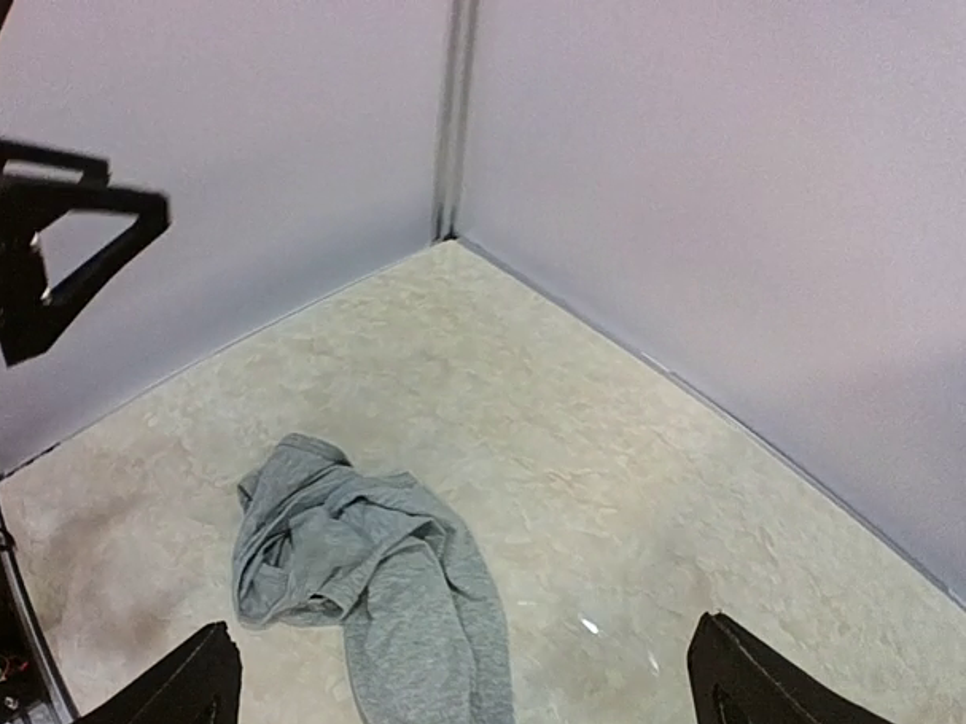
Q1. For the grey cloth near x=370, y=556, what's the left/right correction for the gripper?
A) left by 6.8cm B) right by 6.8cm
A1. A

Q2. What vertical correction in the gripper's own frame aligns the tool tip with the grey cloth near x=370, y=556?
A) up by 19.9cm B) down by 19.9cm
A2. B

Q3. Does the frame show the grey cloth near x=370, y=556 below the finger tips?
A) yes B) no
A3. B

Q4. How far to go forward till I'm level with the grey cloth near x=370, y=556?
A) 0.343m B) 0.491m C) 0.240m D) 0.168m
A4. C

